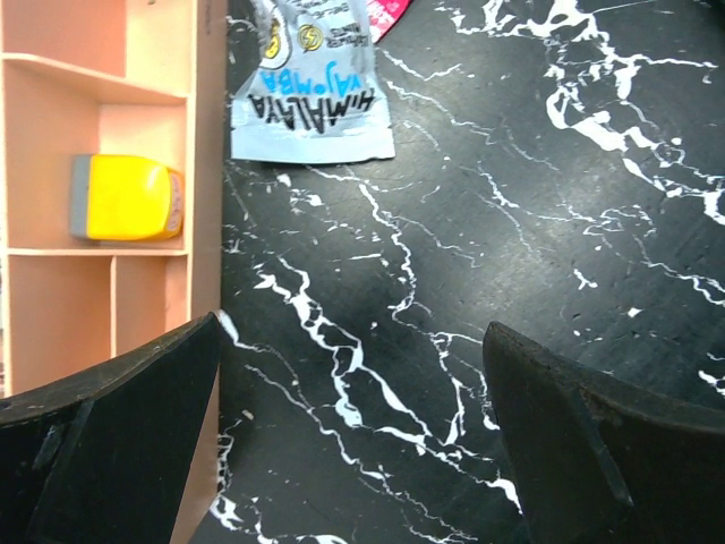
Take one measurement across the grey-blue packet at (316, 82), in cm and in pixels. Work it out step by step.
True span ≈ 7.4 cm
Opposite edges: (242, 82), (377, 82)
Apparent span = 377 − 242 = 135 px
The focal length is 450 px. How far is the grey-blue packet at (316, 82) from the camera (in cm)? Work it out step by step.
Distance = focal length × true span ÷ apparent span = 450 × 7.4 ÷ 135 = 24.7 cm
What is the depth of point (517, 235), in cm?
25.6
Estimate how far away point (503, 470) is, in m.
0.270
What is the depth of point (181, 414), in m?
0.118
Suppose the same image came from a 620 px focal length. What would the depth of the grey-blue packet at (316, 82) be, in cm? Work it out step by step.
Distance = focal length × true span ÷ apparent span = 620 × 7.4 ÷ 135 = 34.0 cm
